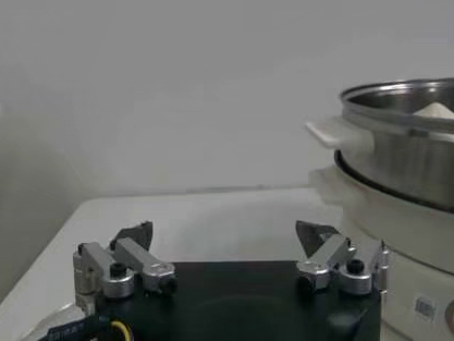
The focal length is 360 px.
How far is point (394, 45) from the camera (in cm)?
64.1
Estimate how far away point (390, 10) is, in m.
0.62
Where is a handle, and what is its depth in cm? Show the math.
Pixel: (338, 134)
Endpoints: (310, 132), (373, 136)
Size in the image = √((373 - 310)² + (136 - 132)²) = 63 px
Actual size ≈ 5.9 cm
Depth = focal length · actual size / size in the image = 360 · 5.9 / 63 = 33.7 cm
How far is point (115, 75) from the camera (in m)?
0.66
